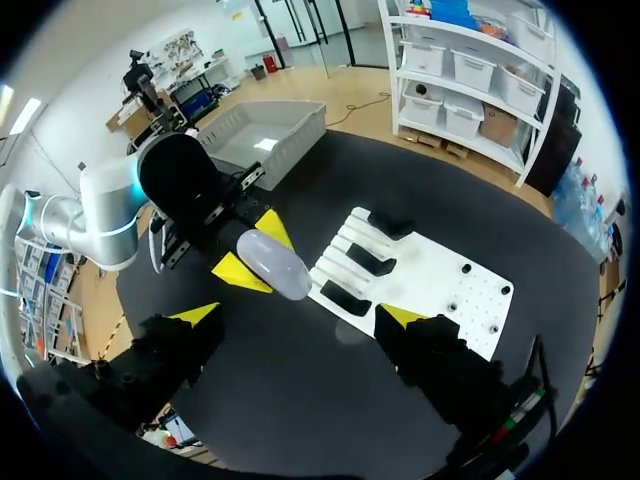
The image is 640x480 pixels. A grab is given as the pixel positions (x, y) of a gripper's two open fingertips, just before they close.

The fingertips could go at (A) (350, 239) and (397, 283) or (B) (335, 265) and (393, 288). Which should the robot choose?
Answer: A

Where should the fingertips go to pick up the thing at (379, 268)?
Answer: [[361, 277], [377, 252]]

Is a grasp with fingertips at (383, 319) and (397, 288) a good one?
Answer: No

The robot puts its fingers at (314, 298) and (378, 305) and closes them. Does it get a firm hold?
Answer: Yes

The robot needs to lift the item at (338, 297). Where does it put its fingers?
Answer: [[336, 315], [355, 287]]

